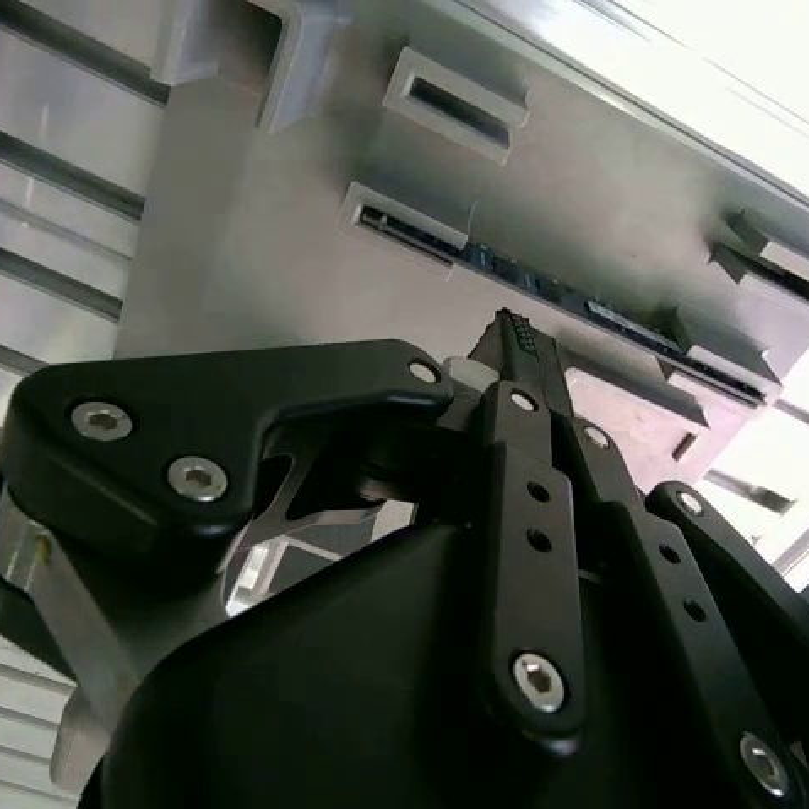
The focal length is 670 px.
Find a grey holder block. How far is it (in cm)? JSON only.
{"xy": [465, 112], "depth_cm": 17.4}
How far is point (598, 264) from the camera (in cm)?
21.3
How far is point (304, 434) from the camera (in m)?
0.10
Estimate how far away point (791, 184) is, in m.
0.20
